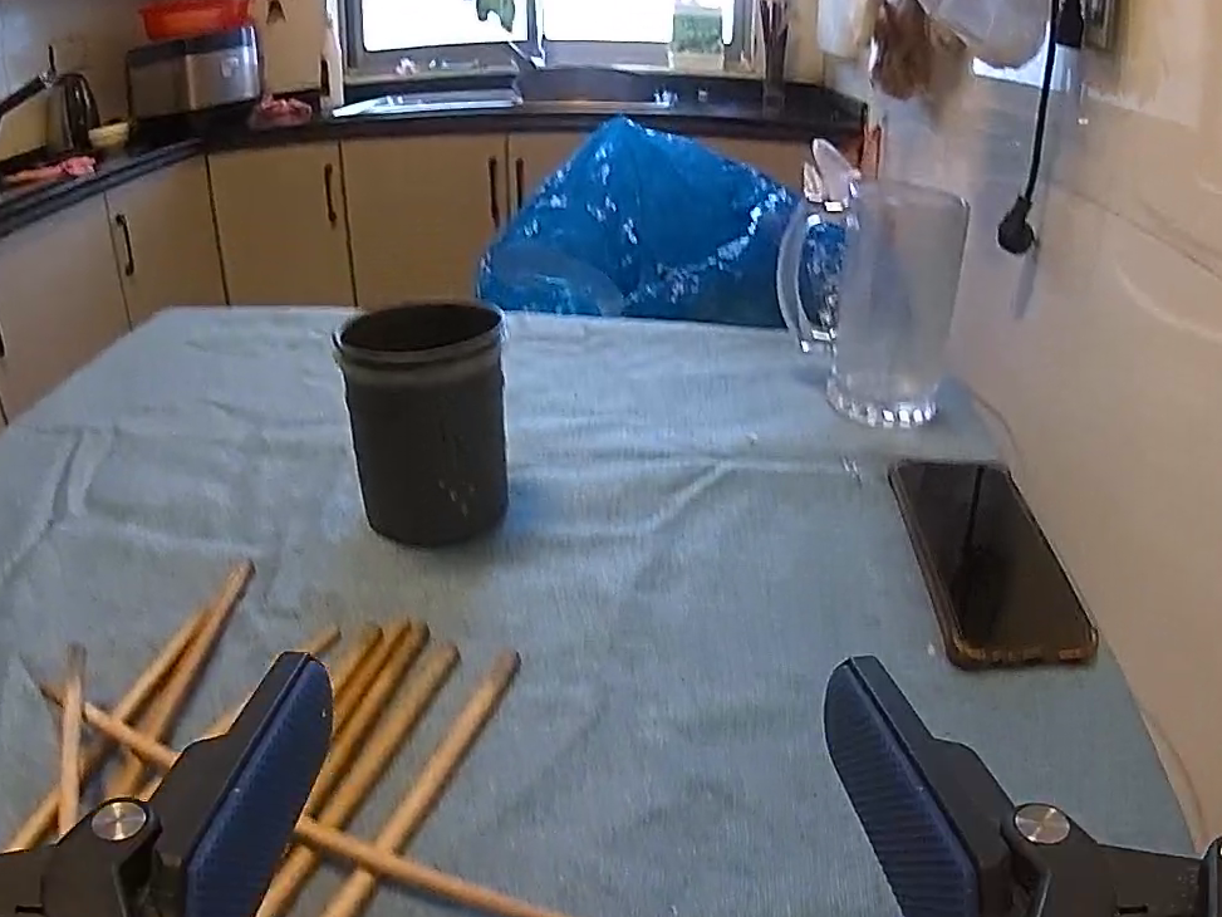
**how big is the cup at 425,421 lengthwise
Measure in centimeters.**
The maximum extent of the cup at 425,421 is roughly 12.2 centimeters.

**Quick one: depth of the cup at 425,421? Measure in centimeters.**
The z-distance from the camera to the cup at 425,421 is 33.9 centimeters.

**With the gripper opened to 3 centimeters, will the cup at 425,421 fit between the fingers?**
Nope

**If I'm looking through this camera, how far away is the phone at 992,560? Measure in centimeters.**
The phone at 992,560 appears at a camera distance of 34.6 centimeters.

